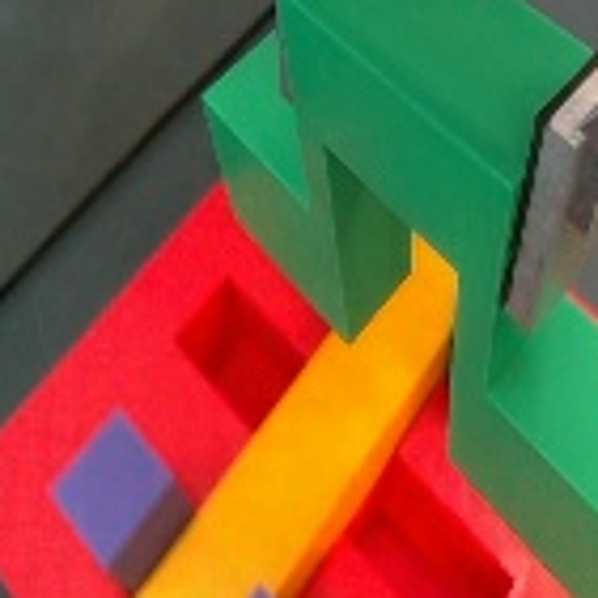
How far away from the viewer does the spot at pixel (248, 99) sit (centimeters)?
21.4 centimeters

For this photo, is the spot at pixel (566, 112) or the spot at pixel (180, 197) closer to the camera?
The spot at pixel (566, 112)

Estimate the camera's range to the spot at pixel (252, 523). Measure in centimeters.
24.4 centimeters

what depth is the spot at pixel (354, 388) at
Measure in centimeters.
26.0 centimeters

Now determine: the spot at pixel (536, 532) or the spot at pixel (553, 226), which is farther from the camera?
The spot at pixel (536, 532)

